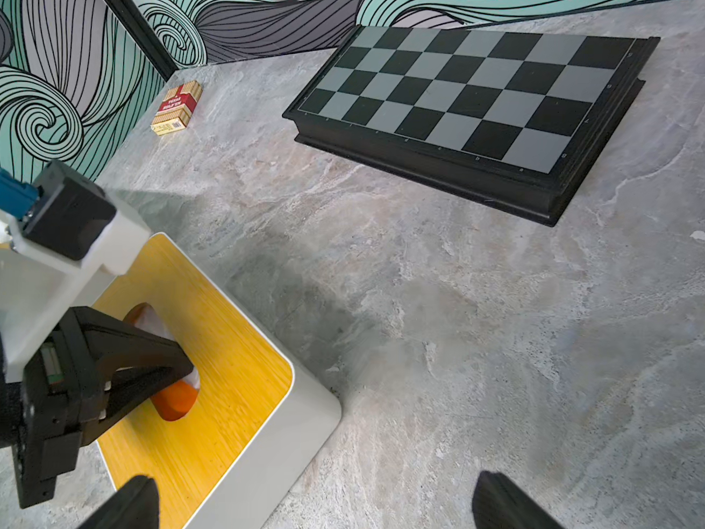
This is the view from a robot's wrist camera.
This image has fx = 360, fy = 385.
the black chessboard at (x=489, y=114) left or right of hand - right
vertical error from the gripper axis to the black chessboard at (x=489, y=114), wrist view - up by 0.072 meters
axial distance tip to the black chessboard at (x=489, y=114) - 0.276 meters
